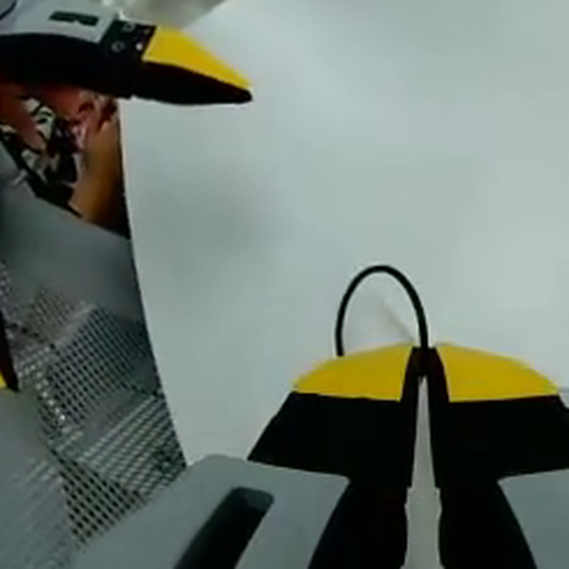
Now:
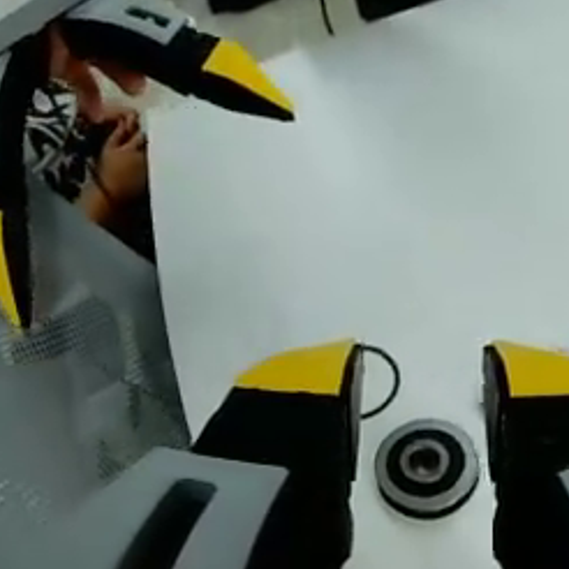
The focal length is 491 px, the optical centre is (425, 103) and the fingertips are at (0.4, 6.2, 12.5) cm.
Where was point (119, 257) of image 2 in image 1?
[93, 247]
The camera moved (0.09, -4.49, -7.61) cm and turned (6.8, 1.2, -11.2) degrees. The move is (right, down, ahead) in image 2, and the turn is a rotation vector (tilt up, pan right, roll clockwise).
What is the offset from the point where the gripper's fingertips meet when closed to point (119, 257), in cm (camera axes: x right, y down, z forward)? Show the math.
In image 1: (93, 247)
Lens distortion: too large to triangulate
Estimated depth ≈ 27.9 cm
Right of the camera ≈ -21.1 cm
Down from the camera ≈ 10.7 cm
From the fingertips = (right, down, depth) - fingertips = (-21.1, 10.7, 27.9) - (0.4, 6.2, 12.5) = (-21.5, 4.5, 15.4) cm
Between the fingers? no
